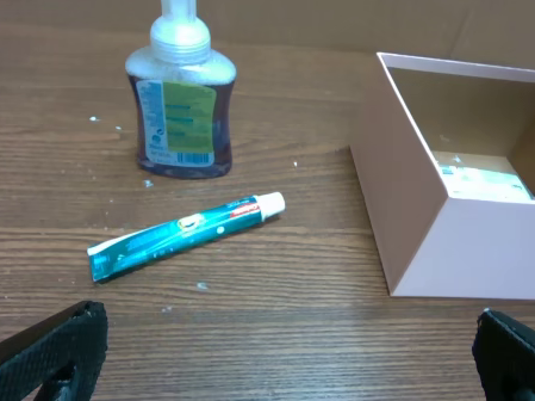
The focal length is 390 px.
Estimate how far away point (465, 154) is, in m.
0.43
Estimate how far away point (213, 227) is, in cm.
28.6
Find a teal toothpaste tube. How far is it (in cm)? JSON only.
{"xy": [150, 245], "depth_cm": 27.0}
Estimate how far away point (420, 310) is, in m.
0.28
